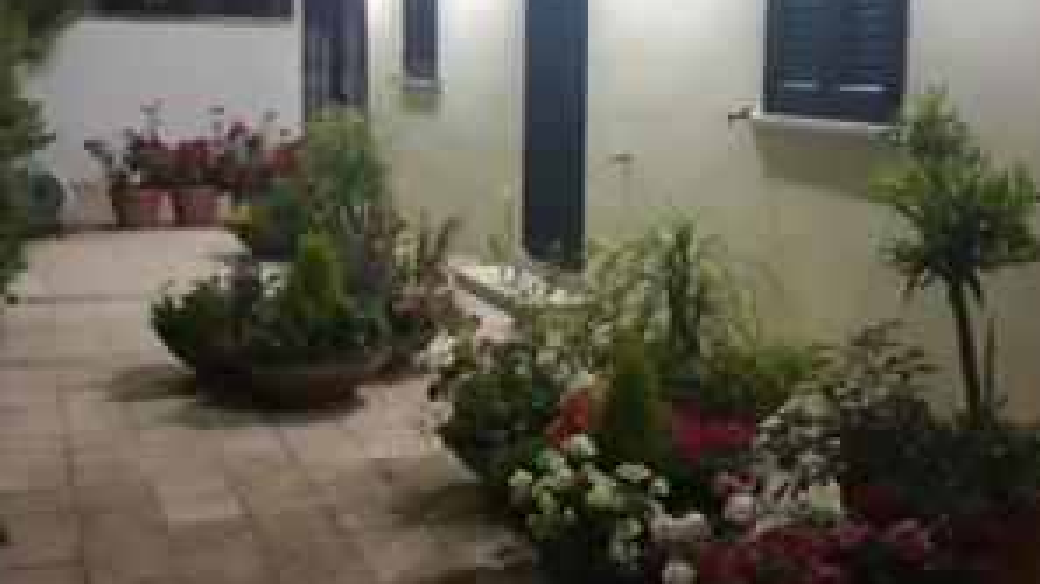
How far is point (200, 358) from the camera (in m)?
5.71
